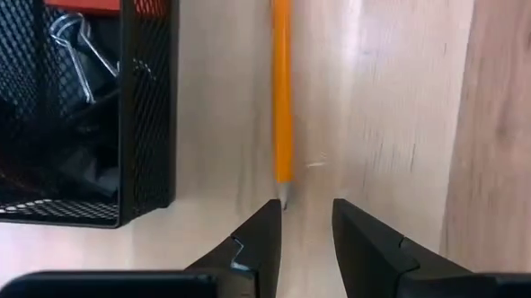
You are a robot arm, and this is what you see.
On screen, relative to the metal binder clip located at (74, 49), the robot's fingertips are lower.
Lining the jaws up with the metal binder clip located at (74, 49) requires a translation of 9.6 centimetres to the left and 5.9 centimetres up.
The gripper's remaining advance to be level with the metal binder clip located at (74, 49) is 2.8 centimetres.
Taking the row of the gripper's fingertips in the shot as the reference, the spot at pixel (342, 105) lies above it.
